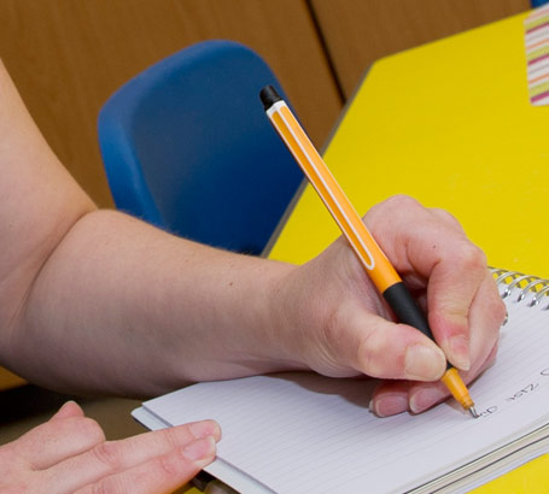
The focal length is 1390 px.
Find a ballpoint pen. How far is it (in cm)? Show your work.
Position in the image: (356, 230)
Edge pixels: (264, 88), (477, 416)
Size in pixels = √((477 − 264)² + (416 − 88)²) = 391 px
True size ≈ 15.3 cm
Distance from the camera = focal length × true size ÷ size in pixels = 1390 × 15.3 ÷ 391 = 54.4 cm
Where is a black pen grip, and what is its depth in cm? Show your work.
Position in the image: (407, 307)
Edge pixels: (389, 287), (432, 339)
Size in pixels = √((432 − 389)² + (339 − 287)²) = 67 px
True size ≈ 2.6 cm
Distance from the camera = focal length × true size ÷ size in pixels = 1390 × 2.6 ÷ 67 = 53.9 cm
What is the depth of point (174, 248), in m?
0.699
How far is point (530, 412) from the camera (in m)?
0.508
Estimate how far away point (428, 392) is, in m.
0.537
